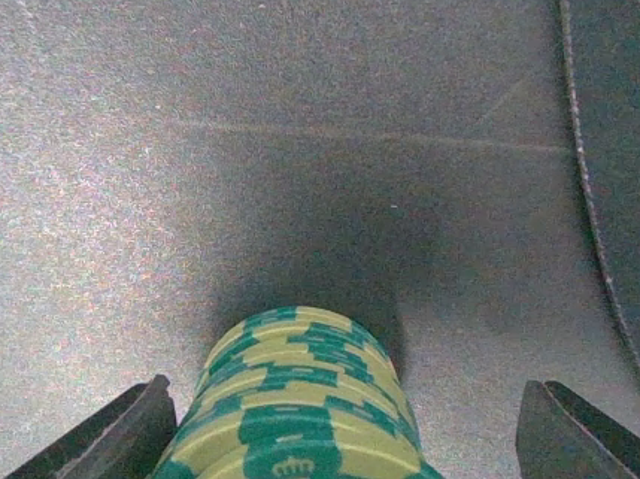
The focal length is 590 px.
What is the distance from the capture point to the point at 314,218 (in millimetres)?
108

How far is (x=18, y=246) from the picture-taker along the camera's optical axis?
0.11m

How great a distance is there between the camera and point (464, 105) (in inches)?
3.98

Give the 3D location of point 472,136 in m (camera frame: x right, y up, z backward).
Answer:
(0.027, 0.018, -0.103)

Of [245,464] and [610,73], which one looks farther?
[610,73]

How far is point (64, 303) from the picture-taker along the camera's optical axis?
0.373 ft

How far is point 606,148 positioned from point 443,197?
3.0 centimetres

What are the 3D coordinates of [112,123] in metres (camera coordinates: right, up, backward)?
(-0.037, 0.021, -0.104)

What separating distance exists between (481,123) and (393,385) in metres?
0.05

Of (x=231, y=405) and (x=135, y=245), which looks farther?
(x=135, y=245)

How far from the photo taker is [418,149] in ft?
0.34

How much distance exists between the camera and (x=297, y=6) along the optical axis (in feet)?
0.32

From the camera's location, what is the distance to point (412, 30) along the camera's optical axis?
0.10 metres

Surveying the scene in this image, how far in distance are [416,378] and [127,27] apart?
0.276 ft

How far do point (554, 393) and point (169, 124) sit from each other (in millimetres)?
77

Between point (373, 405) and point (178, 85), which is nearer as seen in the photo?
point (373, 405)

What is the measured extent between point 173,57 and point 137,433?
0.06 meters

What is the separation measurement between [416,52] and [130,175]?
5.6 cm

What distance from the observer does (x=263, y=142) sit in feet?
0.34

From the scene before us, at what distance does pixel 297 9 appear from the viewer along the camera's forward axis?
97 mm

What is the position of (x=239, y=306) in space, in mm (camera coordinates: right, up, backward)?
(-15, -13, -113)
